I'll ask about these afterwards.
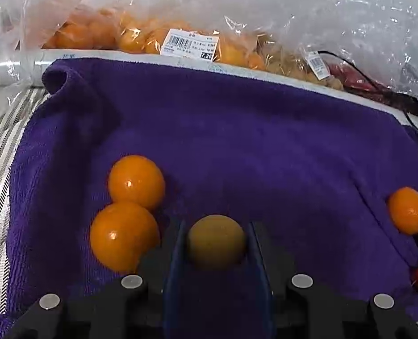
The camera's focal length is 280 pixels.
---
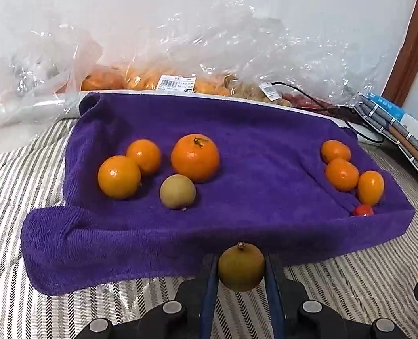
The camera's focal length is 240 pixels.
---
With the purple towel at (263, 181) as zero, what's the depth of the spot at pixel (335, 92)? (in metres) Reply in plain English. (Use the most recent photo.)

By about 0.164 m.

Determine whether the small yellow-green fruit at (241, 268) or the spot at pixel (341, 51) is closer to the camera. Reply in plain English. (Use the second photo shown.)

That would be the small yellow-green fruit at (241, 268).

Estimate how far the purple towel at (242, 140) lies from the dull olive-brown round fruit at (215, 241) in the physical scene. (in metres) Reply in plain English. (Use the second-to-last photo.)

Estimated: 0.123 m.

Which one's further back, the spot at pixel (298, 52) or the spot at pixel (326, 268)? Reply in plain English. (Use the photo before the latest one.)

The spot at pixel (298, 52) is the farther one.

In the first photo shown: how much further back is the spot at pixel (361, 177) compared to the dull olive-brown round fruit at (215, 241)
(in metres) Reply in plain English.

About 0.107 m further away.

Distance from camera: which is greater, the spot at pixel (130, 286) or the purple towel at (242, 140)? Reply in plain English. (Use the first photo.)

The purple towel at (242, 140) sits farther back.

